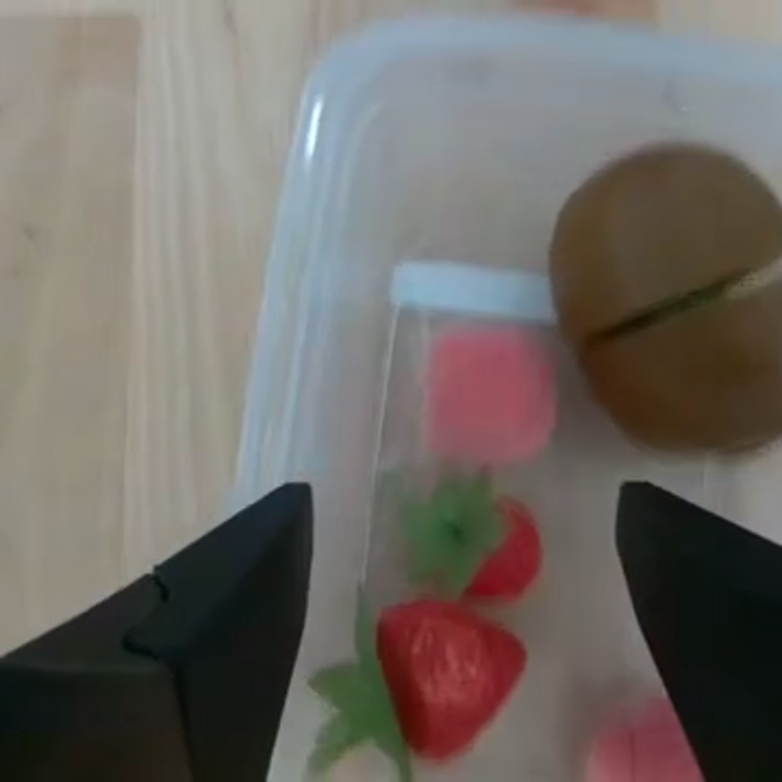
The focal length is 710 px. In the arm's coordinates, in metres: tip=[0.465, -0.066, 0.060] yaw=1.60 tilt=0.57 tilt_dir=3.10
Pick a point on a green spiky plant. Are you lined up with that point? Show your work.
Green spiky plant: at (452, 522)
Going straight down, the gripper lands at: (444, 529)
Offset right in the image ≈ 0.002 m
Offset up in the image ≈ 0.002 m
Image right, in the arm's axes = (cos(yaw), sin(yaw)) = (cos(1.60), sin(1.60)) = (-0.029, 1.000)
Image up, in the arm's axes = (-sin(yaw), cos(yaw)) = (-1.000, -0.029)
Move = offset right · image right + offset up · image up = 0.002 · (-0.029, 1.000) + 0.002 · (-1.000, -0.029) = (-0.002, 0.002) m
New position = tip + move = (0.465, -0.066) + (-0.002, 0.002) = (0.463, -0.064) m
Distance to move = √((-0.002)² + 0.002²) = 0.003 m
Lined up (within 0.02 m)? 0.003 < 0.02, so yes
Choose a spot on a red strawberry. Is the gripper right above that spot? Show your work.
Red strawberry: at (452, 659)
Going straight down, the gripper lands at: (444, 529)
Offset right in the image ≈ 0.001 m
Offset up in the image ≈ -0.026 m
Image right, in the arm's axes = (cos(yaw), sin(yaw)) = (cos(1.60), sin(1.60)) = (-0.029, 1.000)
Image up, in the arm's axes = (-sin(yaw), cos(yaw)) = (-1.000, -0.029)
Move = offset right · image right + offset up · image up = 0.001 · (-0.029, 1.000) + (-0.026) · (-1.000, -0.029) = (0.026, 0.002) m
New position = tip + move = (0.465, -0.066) + (0.026, 0.002) = (0.491, -0.064) m
Distance to move = √(0.026² + 0.002²) = 0.026 m
Lined up (within 0.02 m)? 0.026 ≥ 0.02, so no
